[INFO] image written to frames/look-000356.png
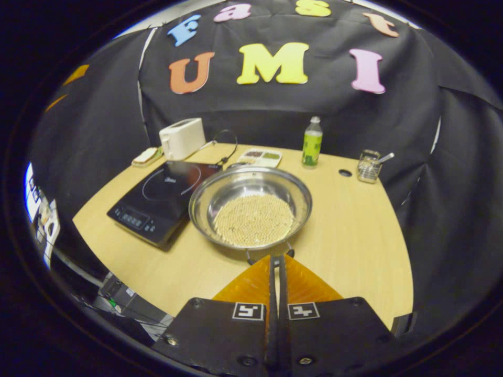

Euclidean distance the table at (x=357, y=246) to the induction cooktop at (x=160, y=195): 51.6 cm
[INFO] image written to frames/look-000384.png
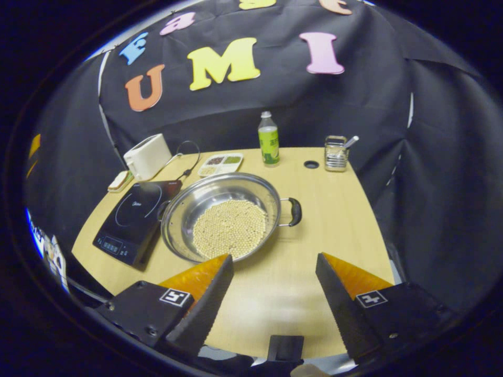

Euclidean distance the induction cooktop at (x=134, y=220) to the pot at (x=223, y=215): 26.9 cm
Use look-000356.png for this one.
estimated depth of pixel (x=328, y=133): 72.6 cm
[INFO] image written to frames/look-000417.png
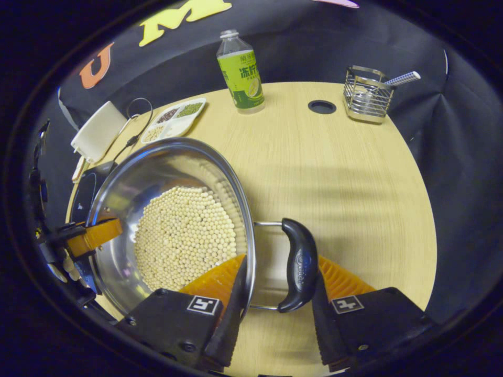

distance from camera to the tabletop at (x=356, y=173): 19.4 cm
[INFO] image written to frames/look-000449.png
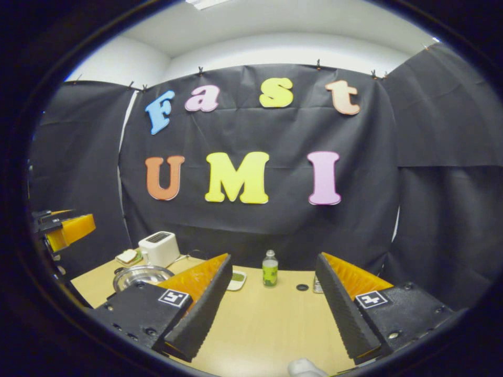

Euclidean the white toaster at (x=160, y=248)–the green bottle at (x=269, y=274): 52.9 cm
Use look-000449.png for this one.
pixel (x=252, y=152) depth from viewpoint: 87.7 cm
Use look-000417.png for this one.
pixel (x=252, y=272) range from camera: 10.5 cm
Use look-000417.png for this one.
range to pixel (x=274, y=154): 24.1 cm
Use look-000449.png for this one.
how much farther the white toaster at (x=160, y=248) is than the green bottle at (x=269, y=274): 11.0 cm
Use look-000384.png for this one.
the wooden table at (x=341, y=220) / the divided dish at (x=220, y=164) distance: 47.6 cm
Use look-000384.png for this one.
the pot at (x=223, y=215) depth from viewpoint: 41.1 cm
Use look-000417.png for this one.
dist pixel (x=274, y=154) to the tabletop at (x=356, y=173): 12.2 cm
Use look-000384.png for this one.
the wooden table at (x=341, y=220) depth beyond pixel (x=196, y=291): 26.4 cm
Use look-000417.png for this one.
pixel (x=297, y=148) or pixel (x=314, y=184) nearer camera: pixel (x=314, y=184)
